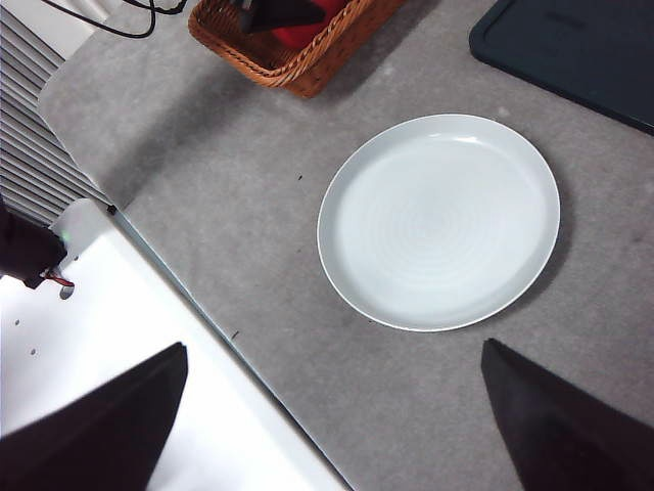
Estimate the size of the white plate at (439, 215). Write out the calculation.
Physical size ≈ 18.5 cm
Opposite edges: (318, 222), (558, 222)
Size in the image = 558 - 318 = 240 px
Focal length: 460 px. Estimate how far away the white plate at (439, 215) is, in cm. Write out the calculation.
Depth = focal length * physical size / size in the image = 460 * 18.5 / 240 = 35.5 cm
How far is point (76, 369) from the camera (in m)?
0.454
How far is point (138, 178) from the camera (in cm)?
53.1
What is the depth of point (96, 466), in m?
0.084
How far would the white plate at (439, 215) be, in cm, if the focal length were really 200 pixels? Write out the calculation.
Depth = focal length * physical size / size in the image = 200 * 18.5 / 240 = 15.4 cm
